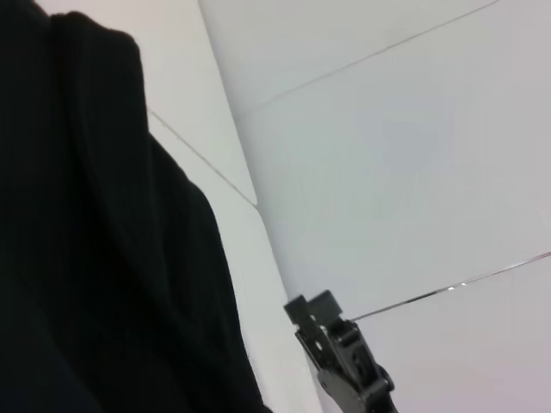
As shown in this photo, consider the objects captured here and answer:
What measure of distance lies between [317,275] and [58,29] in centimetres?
50.7

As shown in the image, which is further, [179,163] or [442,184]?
[442,184]

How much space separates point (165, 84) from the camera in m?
0.545

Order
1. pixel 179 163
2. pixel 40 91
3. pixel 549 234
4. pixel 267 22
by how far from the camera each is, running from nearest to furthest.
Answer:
pixel 40 91 → pixel 179 163 → pixel 549 234 → pixel 267 22

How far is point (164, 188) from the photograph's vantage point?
16.14 inches

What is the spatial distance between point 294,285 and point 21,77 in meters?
0.536

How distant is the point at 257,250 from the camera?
2.196ft

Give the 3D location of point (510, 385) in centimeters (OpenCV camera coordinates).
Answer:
(29.8, 21.8, 65.6)

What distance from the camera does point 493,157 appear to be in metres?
0.719

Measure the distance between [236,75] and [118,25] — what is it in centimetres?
40.0

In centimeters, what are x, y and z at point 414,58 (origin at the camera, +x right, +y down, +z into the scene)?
(21.4, -22.5, 78.1)

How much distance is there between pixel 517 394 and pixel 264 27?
65.0cm

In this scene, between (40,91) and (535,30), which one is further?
(535,30)

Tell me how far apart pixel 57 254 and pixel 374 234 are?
21.63 inches

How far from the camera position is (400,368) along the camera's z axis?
0.695m

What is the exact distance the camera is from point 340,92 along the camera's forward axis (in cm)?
80.6

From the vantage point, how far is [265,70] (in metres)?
0.850

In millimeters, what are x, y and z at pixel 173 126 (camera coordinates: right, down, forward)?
(-95, -83, 521)

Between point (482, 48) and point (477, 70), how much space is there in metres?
0.033

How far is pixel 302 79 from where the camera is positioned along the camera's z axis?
0.828 m

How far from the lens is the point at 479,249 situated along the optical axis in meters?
0.699

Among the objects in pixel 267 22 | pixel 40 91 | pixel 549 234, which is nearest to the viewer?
pixel 40 91
